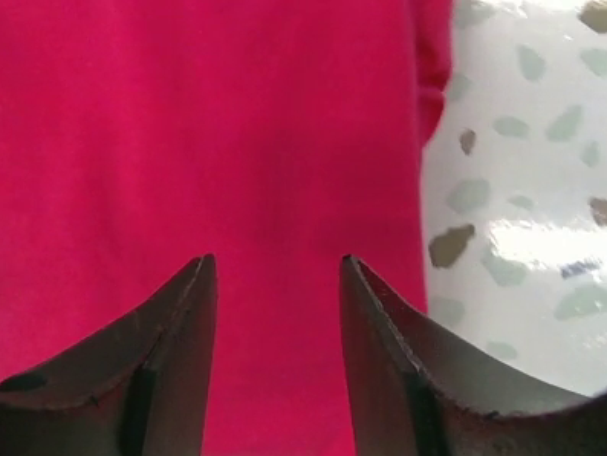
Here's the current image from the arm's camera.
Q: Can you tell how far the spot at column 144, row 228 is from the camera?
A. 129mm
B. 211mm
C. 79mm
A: B
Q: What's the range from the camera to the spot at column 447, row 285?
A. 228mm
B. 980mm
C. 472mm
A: A
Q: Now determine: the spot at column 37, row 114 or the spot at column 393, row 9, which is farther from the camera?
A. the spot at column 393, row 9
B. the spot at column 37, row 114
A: B
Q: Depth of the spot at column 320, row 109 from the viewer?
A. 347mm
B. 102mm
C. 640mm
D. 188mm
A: D
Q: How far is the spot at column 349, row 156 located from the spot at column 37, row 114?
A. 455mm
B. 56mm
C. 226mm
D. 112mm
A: D
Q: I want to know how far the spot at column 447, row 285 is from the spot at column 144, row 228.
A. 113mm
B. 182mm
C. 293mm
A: A
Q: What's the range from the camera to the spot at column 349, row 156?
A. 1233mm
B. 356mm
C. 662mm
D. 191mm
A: D
